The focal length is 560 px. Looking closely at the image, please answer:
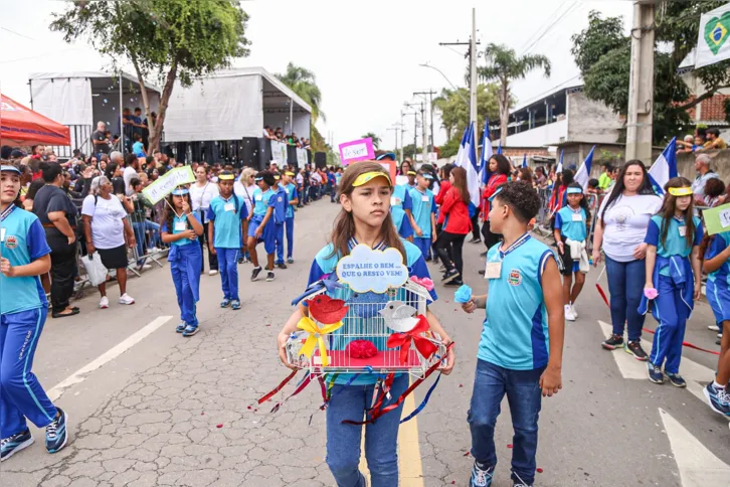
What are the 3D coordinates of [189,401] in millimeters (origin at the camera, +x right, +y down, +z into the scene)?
(-1441, 1301, 4590)

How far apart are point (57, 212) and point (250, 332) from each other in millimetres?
2721

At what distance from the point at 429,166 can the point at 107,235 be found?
17.3ft

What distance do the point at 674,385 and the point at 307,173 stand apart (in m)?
26.2

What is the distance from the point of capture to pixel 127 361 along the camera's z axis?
18.5 ft

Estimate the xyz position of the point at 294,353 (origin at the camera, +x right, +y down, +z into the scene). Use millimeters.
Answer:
(-321, 498, 2527)

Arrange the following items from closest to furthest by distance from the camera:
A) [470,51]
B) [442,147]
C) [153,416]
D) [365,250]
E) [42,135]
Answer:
[365,250], [153,416], [42,135], [470,51], [442,147]

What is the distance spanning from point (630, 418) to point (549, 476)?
122 centimetres

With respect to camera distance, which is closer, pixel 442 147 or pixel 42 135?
pixel 42 135

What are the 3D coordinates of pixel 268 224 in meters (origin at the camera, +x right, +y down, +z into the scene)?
(-1.76, -0.34, 10.22)

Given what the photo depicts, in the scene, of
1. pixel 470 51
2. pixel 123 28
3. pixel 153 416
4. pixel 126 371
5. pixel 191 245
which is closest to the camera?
pixel 153 416

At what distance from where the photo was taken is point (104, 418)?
4.34 m

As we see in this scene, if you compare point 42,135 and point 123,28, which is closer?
point 42,135

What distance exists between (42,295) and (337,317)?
2.72 metres

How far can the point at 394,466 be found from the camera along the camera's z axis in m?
2.56

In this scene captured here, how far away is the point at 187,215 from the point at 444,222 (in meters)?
4.18

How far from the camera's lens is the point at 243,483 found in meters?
3.37

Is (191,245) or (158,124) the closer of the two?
(191,245)

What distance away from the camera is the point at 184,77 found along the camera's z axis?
62.3 feet

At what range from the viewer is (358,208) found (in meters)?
2.60

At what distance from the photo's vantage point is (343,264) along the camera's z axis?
2.37m

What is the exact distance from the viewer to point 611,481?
339 cm

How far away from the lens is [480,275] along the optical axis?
988 cm
